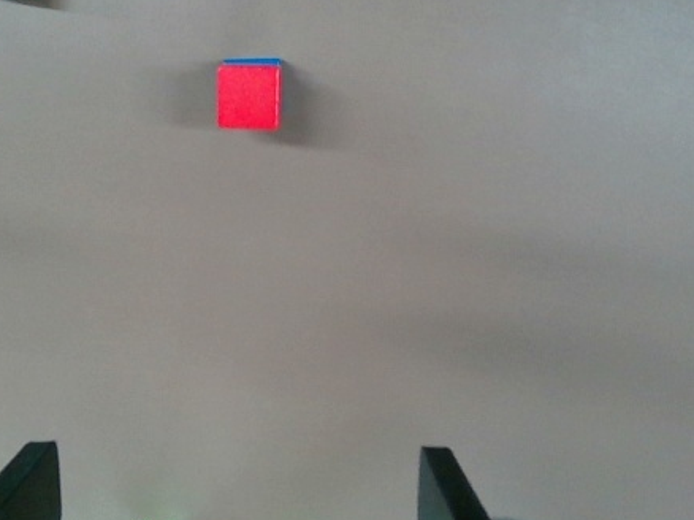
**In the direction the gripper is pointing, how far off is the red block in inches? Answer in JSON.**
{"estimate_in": 13.6}

